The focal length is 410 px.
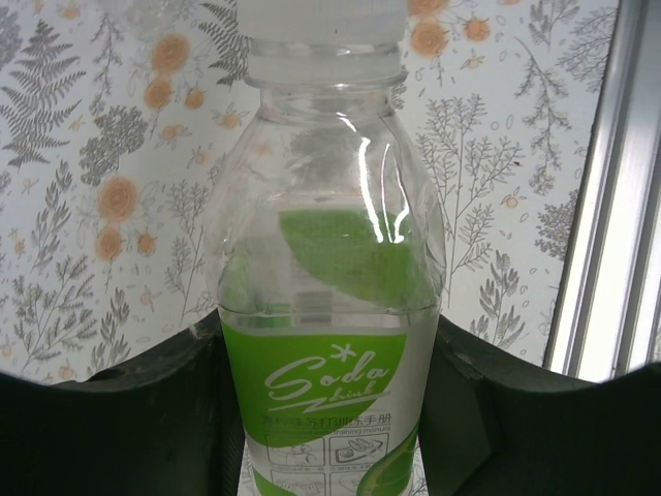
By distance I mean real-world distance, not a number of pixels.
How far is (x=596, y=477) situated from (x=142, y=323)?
0.364 metres

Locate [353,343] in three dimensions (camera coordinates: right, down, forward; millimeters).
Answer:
(6, 20, 85)

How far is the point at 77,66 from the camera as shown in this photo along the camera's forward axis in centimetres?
40.1

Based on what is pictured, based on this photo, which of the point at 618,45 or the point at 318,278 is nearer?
the point at 318,278

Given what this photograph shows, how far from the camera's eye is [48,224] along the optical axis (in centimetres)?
38.3

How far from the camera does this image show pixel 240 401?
0.340 ft

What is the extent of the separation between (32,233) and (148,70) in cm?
19.1

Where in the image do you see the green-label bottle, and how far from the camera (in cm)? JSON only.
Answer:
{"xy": [331, 310], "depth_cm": 8.4}

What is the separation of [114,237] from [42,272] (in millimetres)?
80

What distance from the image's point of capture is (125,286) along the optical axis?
14.10 inches

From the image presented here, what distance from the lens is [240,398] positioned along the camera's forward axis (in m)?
0.103

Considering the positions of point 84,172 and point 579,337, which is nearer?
point 579,337

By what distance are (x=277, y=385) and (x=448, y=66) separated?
0.318 meters

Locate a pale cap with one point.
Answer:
[320,16]

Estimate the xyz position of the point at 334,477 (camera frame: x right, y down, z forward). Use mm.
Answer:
(2, 63, 110)

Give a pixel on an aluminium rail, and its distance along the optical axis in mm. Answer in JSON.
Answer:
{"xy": [609, 207], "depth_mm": 293}

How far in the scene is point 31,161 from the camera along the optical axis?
39.6cm

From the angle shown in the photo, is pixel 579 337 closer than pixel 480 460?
No

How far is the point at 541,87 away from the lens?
0.313 meters

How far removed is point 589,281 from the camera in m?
0.289
